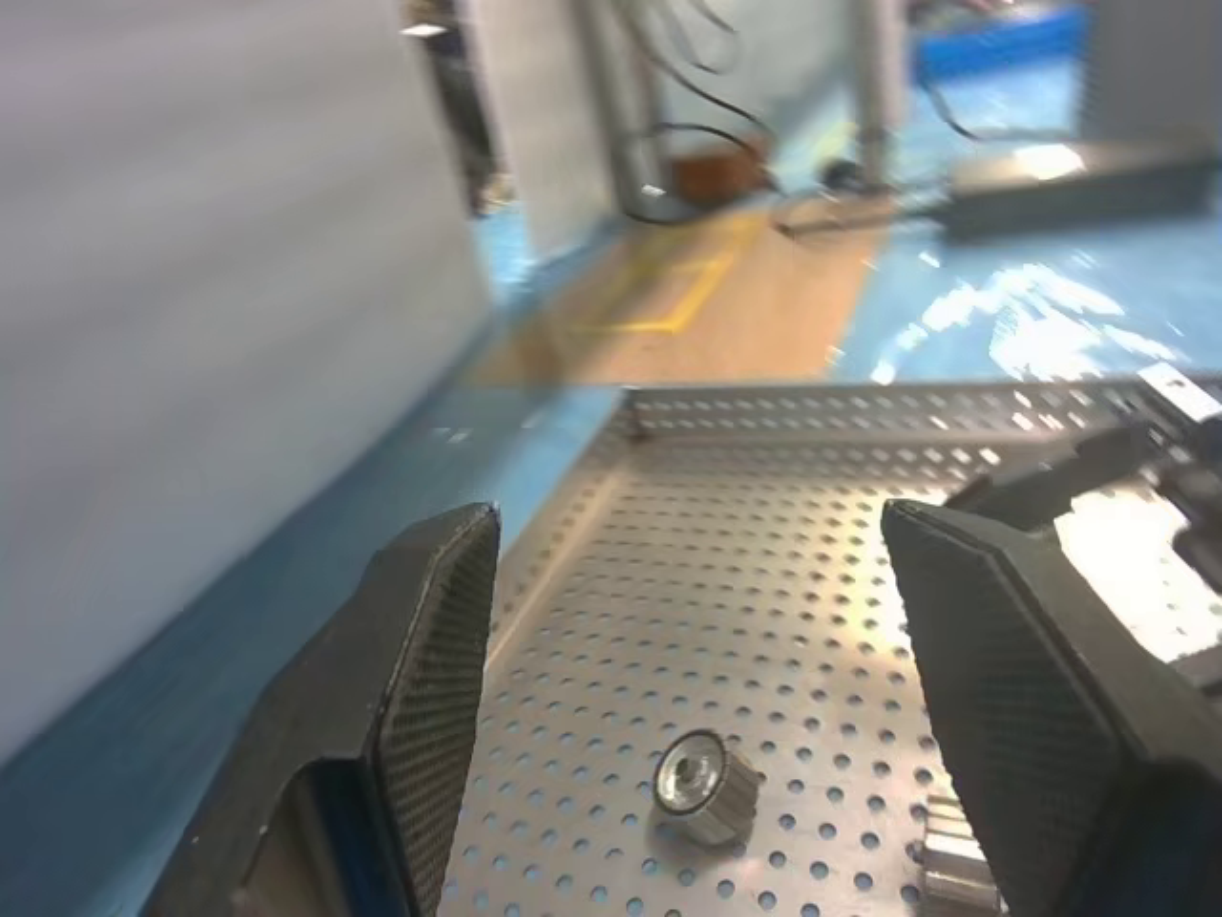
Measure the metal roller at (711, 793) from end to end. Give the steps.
True size: about 4.1 cm
Endpoints: (667, 749), (748, 830)
Size in pixels = sqrt((748 - 667)^2 + (830 - 749)^2) = 115 px
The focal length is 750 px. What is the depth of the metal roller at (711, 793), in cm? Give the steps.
Distance from the camera = focal length * true size / size in pixels = 750 * 4.1 / 115 = 26.7 cm
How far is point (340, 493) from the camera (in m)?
0.60
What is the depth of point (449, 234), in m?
0.78
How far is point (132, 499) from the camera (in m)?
0.48
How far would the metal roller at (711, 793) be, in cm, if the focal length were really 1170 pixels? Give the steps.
Distance from the camera = focal length * true size / size in pixels = 1170 * 4.1 / 115 = 41.7 cm
